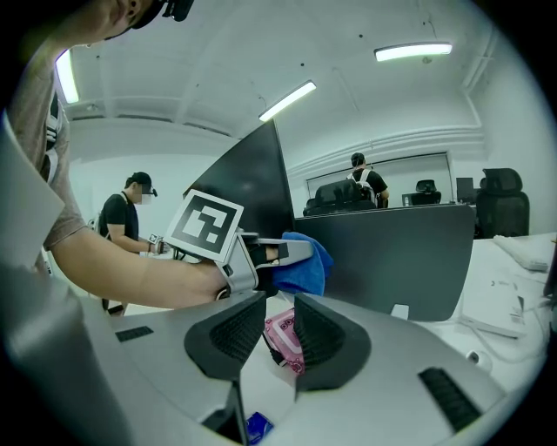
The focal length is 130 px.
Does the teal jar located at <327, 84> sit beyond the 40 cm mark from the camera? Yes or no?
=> I can't tell, because I don't see any teal jar.
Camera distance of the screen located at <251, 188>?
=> about 27.9 cm
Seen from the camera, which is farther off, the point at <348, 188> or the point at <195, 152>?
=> the point at <195, 152>
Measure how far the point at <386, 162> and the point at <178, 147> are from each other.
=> about 451.6 cm
